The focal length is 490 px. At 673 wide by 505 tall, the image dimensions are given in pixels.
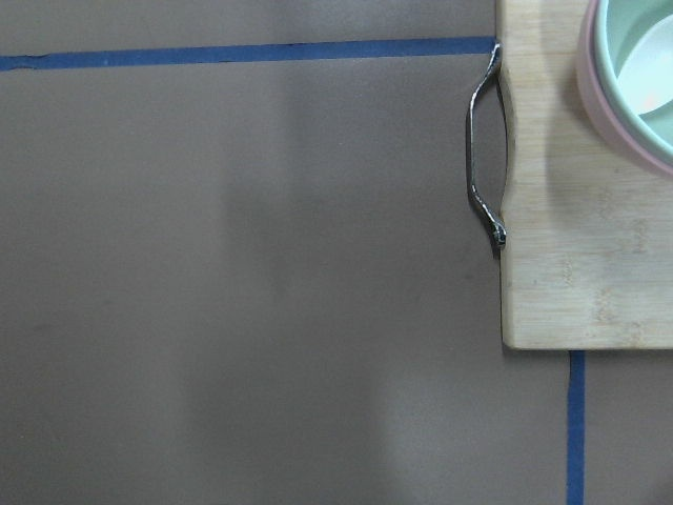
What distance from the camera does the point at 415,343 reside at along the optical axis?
297 millimetres

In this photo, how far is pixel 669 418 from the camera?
0.285 m

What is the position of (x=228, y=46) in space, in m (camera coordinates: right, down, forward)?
(-0.068, -0.128, 0.304)

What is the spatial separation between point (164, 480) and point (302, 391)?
0.350 feet

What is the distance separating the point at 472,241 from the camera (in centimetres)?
29.3

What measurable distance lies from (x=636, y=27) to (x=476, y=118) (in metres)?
0.089

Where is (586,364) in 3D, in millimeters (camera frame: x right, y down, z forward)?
(149, 68, 288)

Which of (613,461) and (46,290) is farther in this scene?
(46,290)

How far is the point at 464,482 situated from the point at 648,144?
0.701 ft

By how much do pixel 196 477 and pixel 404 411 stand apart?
5.46 inches

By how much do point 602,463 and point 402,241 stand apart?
0.178 metres

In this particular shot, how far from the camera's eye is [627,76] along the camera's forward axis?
0.791 ft

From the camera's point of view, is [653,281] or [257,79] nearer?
[653,281]

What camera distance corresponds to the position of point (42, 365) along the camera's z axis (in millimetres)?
315

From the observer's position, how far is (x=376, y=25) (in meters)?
0.297

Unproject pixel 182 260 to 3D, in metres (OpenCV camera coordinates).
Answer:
(-0.098, 0.006, 0.307)

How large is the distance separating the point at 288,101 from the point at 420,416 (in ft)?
0.689

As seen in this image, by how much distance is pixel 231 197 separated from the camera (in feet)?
0.999

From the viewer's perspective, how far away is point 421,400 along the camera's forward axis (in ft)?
0.973

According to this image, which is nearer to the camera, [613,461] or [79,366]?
[613,461]

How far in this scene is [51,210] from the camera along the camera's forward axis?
314 millimetres
